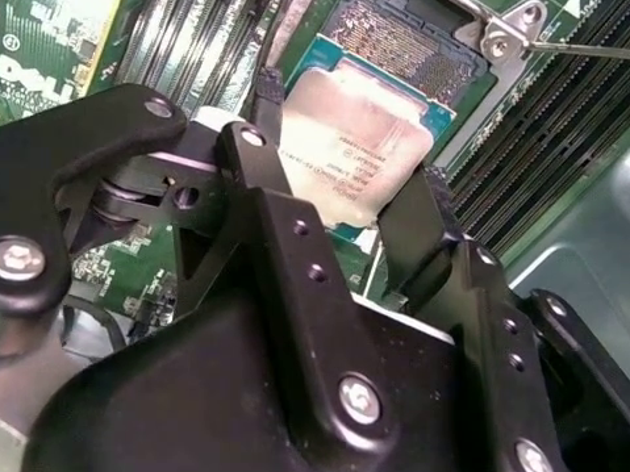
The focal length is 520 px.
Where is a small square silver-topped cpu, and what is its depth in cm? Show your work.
Location: (349, 143)
Endpoints: (283, 103), (408, 178)
Apparent size = sqrt((408 - 283)**2 + (178 - 103)**2) = 146 px
Physical size ~ 4.2 cm
Distance from the camera = focal length * physical size / apparent size = 520 * 4.2 / 146 = 15.0 cm
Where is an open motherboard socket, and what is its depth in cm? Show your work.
Location: (411, 38)
Endpoints: (337, 6), (471, 85)
Apparent size = sqrt((471 - 337)**2 + (85 - 6)**2) = 156 px
Physical size ~ 5.0 cm
Distance from the camera = focal length * physical size / apparent size = 520 * 5.0 / 156 = 16.7 cm
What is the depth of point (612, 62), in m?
0.165
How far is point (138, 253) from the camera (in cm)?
21.3
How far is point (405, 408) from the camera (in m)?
0.073
